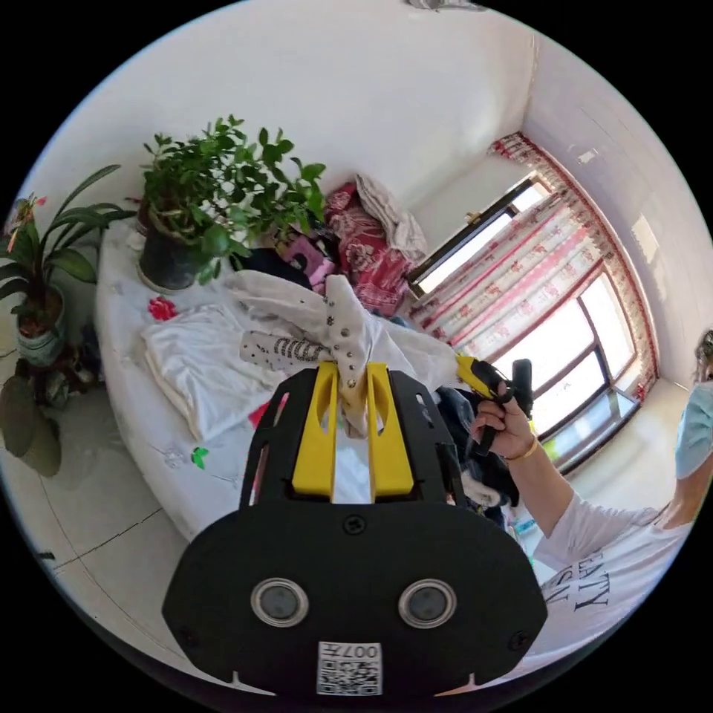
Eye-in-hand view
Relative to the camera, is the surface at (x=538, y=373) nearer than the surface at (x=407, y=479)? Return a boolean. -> false
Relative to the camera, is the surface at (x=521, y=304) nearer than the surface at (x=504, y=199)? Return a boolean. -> false
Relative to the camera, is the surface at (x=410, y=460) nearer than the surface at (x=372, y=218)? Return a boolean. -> true
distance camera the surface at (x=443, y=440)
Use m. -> 0.076 metres
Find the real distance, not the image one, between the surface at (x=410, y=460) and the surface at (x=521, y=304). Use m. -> 1.934 metres
